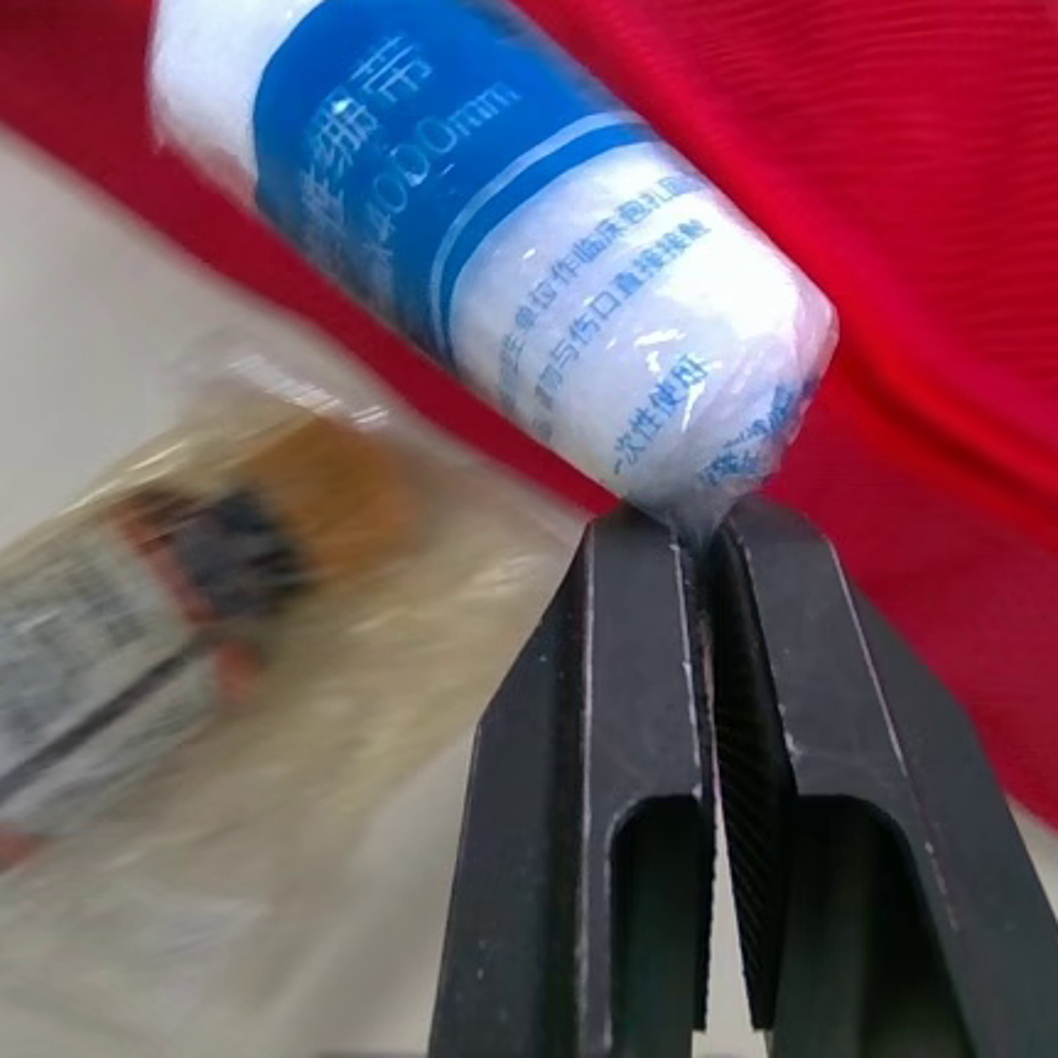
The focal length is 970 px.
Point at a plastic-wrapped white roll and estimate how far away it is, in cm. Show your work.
Pixel: (342, 69)
Opposite edges: (385, 315), (587, 74)
Size in pixels = √((587 − 385)² + (315 − 74)²) = 314 px
Real size ≈ 3.1 cm
Depth = focal length × real size / size in pixels = 970 × 3.1 / 314 = 9.6 cm
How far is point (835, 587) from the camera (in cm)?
7.5
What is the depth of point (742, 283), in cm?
8.6
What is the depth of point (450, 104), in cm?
8.9
